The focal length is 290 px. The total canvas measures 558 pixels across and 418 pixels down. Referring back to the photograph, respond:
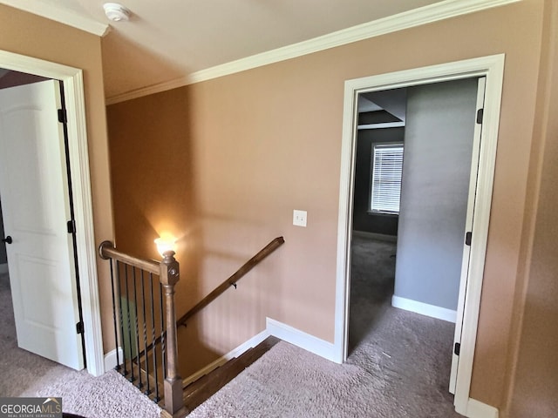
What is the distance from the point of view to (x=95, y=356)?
2.04 meters

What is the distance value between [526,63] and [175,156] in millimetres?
2978

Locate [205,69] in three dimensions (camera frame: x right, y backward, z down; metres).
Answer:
(-0.70, -2.74, -1.32)

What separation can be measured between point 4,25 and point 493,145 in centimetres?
276

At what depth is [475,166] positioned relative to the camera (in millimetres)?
1672

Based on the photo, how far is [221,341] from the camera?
318cm

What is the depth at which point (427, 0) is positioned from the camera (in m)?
1.60

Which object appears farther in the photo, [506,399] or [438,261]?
[438,261]

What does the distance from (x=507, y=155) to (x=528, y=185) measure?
0.19 meters

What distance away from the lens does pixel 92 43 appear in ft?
6.34

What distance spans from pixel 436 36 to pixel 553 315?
5.11 feet

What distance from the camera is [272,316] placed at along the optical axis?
2.65 m

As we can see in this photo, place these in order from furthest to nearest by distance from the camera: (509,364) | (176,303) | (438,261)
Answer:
(176,303), (438,261), (509,364)

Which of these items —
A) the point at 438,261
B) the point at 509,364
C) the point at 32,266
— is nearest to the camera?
the point at 509,364

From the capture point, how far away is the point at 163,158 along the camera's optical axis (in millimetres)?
3375

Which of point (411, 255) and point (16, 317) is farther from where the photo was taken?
point (411, 255)

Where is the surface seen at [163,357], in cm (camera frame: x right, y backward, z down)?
(-75, -189, 97)

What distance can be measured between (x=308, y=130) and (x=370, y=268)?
122 inches

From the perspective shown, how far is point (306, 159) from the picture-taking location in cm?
229

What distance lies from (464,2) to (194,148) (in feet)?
7.98

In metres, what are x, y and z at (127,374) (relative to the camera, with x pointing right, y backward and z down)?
(-1.11, -2.12, 1.21)

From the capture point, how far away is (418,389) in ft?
6.50
